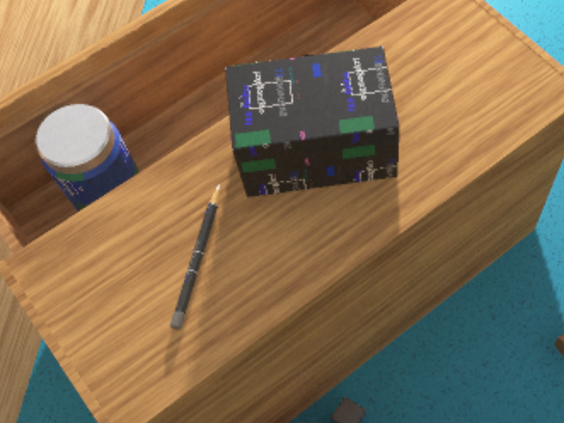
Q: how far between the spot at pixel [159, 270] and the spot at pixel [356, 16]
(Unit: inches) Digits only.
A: 15.4
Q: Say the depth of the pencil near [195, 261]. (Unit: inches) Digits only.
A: 21.5
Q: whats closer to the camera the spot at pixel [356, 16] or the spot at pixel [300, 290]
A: spot at pixel [300, 290]
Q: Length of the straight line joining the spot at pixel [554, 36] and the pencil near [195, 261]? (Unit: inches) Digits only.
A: 23.8
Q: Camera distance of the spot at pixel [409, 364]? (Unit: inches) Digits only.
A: 28.9
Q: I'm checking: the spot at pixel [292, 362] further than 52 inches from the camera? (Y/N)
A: N
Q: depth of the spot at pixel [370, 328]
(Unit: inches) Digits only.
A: 26.4
